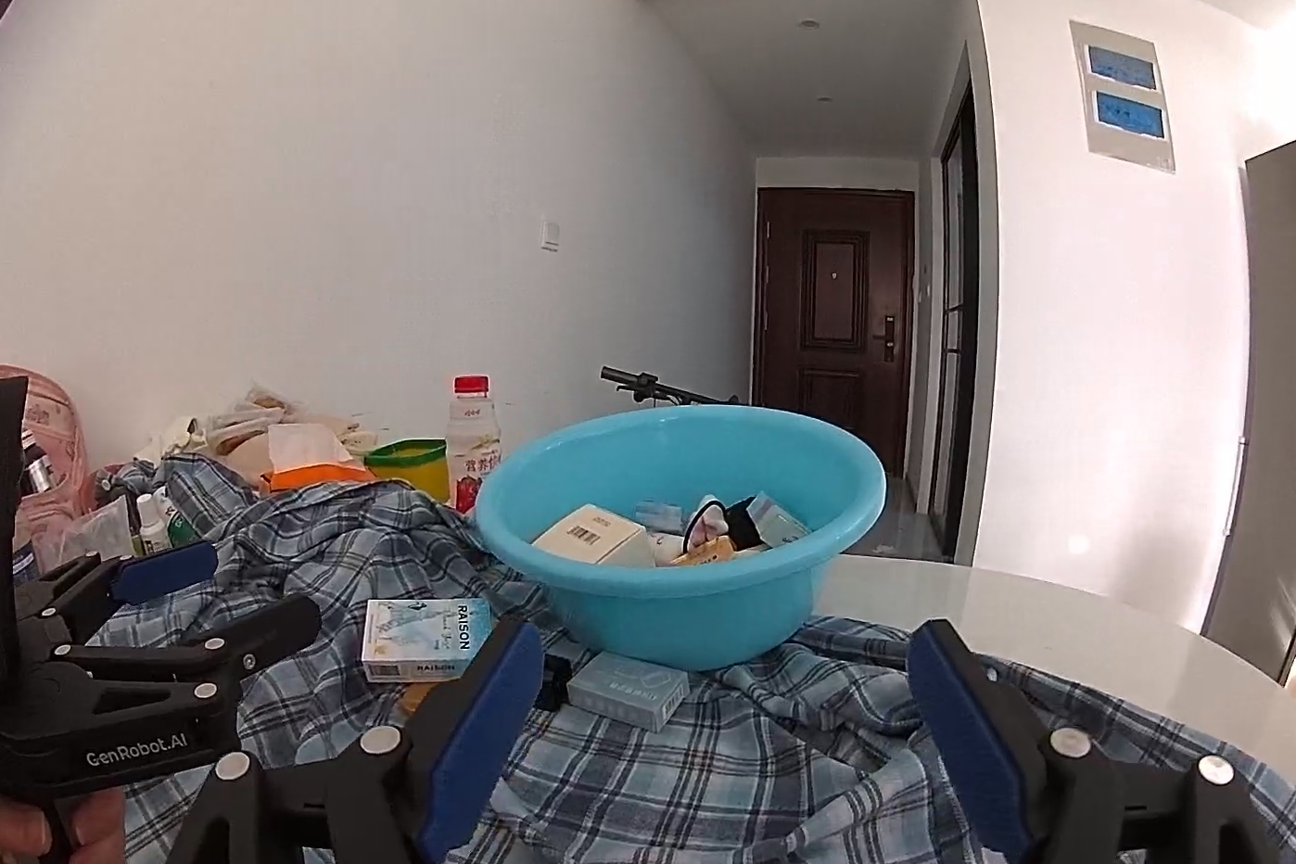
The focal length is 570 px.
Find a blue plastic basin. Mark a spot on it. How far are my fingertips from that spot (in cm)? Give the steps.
Where the fingertips would meet: at (725, 629), depth ≈ 12.9 cm
Blue plastic basin: at (694, 618), depth ≈ 33.6 cm
Forward = object depth - fingertip depth = 33.6 - 12.9 = 20.7 cm
Right of the fingertips ≈ -1.7 cm
Down from the fingertips ≈ 5.1 cm
Straight-line distance = sqrt(forward^2 + right^2 + down^2) = sqrt(20.7^2 + (-1.7)^2 + 5.1^2) = 21.4 cm
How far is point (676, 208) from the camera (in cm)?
242.8
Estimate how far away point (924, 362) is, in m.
3.465
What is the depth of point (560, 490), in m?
0.491
